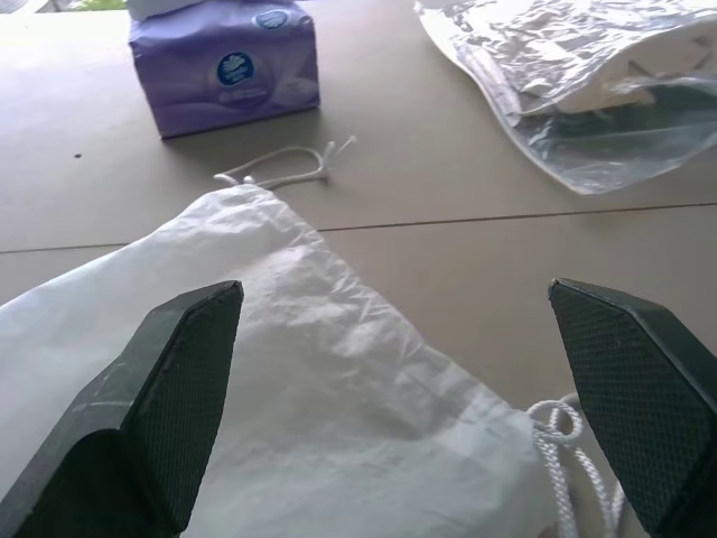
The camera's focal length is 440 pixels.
Estimate the true distance between the spot at 469,335 and the spot at 503,447. [cm] No need to be exact. Format: JSON
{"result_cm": 5}
What's the depth to the spot at 503,447? [cm] No need to be exact. Format: JSON
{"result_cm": 13}
From the camera, how far is the spot at 92,178? [cm] No need to be exact. Format: JSON
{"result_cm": 25}
Judging by depth only, is the spot at 666,178 nearer to the viewer than the spot at 697,353? Format: JSON
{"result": false}
For the spot at 469,335 and the spot at 300,223, whose distance to the camera is larger? Format: JSON
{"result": "spot at 300,223"}
For the log: distance between the spot at 92,178 and the spot at 300,223? [cm] No need to be exact. Format: JSON
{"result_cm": 14}
Distance from camera to the spot at 35,368: does it exceed 9.3 cm? Format: JSON
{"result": true}
How far off is the spot at 666,178 from the spot at 35,368? [cm] No need to be exact. Format: JSON
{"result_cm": 30}
